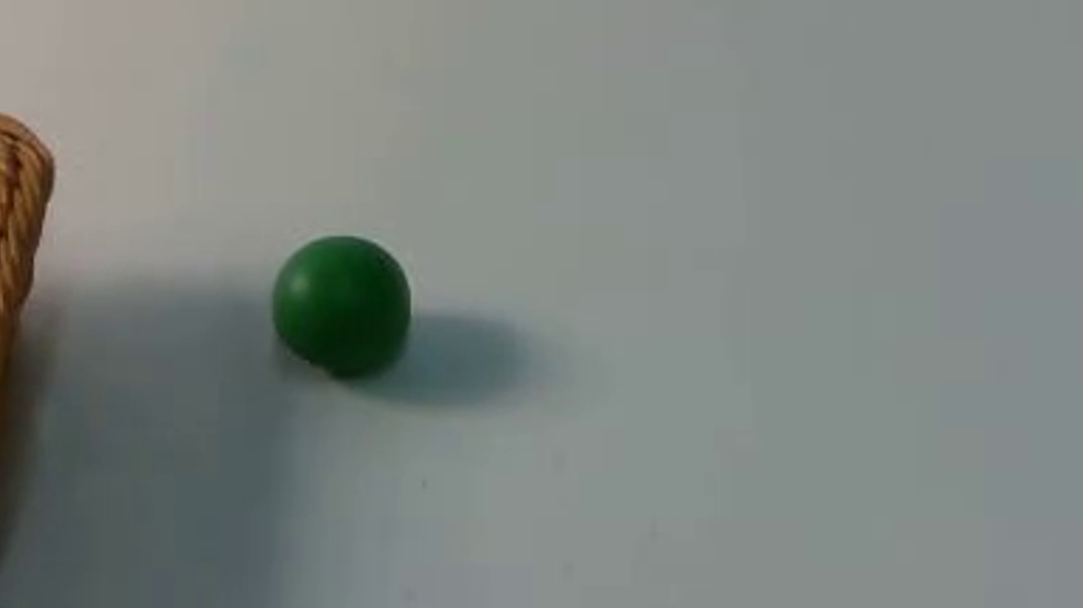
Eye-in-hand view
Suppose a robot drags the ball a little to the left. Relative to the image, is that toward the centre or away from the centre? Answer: Away from the centre
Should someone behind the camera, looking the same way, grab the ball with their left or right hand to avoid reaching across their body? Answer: Left
